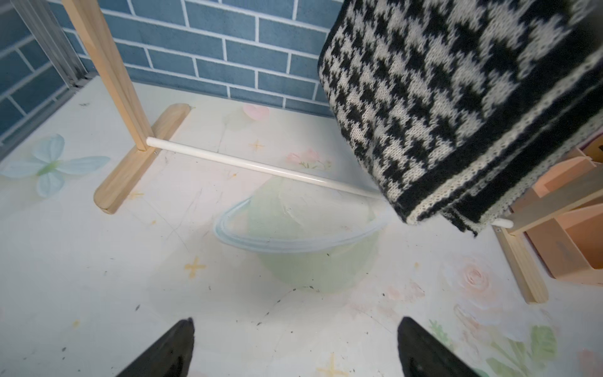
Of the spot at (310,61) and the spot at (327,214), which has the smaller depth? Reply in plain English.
It looks like the spot at (327,214) is nearer.
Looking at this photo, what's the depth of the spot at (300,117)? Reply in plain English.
I'd estimate 17.3 in.
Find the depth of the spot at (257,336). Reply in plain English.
Depth: 8.8 in.
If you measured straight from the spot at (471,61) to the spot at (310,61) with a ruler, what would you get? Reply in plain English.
Straight line: 13.5 in.
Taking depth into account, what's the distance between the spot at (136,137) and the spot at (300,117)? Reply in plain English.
Roughly 11.3 in.
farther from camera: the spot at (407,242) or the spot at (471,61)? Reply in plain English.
The spot at (407,242) sits farther back.
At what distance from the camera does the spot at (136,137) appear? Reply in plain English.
It's roughly 12.0 in from the lens.
